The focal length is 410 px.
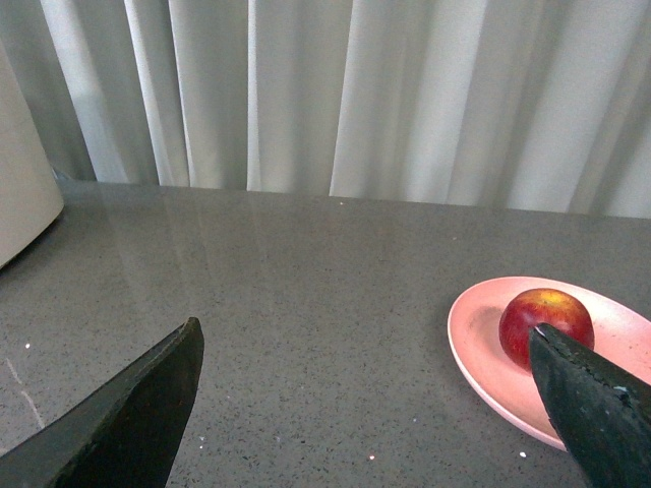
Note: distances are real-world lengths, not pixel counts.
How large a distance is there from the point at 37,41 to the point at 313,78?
0.48 meters

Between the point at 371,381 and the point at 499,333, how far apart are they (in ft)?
0.46

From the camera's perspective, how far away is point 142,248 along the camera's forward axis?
0.60m

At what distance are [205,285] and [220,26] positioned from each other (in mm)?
402

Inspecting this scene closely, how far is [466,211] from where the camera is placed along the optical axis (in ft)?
2.32

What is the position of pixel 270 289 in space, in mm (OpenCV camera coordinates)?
(-68, 49, 508)

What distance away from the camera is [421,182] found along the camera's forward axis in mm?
709

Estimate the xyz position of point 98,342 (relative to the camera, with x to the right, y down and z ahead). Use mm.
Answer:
(-241, 98, 427)

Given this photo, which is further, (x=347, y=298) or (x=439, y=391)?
(x=347, y=298)

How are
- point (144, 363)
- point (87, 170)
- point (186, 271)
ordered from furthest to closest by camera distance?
1. point (87, 170)
2. point (186, 271)
3. point (144, 363)

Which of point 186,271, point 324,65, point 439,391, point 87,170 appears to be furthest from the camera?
point 87,170

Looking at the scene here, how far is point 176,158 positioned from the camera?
74.5cm

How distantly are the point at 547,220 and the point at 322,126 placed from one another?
0.41 meters

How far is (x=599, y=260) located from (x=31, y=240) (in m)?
0.80

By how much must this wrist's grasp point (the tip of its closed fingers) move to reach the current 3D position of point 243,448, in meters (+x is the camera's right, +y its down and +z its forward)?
(-0.074, 0.138, 0.222)

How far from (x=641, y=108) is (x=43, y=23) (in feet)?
3.14

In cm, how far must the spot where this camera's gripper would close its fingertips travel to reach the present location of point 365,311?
37.4

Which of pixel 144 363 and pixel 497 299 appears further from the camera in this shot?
pixel 497 299

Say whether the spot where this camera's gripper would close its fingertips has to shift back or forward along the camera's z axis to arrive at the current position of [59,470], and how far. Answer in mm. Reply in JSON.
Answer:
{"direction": "back", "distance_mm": 45}

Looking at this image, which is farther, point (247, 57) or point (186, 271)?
point (247, 57)

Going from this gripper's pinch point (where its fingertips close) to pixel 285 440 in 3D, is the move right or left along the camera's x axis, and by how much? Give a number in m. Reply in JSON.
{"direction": "left", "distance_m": 0.041}

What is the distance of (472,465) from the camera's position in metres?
0.31

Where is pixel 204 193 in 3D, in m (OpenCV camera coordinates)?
(-0.228, -0.107, 0.771)

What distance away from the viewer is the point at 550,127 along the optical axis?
2.066ft

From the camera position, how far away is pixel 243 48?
0.64 meters

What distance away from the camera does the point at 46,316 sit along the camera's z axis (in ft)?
1.52

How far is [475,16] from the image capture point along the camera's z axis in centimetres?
55.0
